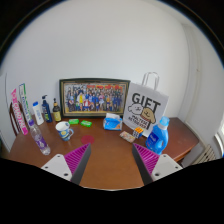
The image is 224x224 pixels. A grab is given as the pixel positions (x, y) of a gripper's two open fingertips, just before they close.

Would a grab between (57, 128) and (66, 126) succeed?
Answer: No

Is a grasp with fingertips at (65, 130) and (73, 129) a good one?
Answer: Yes

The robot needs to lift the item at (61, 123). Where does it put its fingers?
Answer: [[56, 133], [70, 131]]

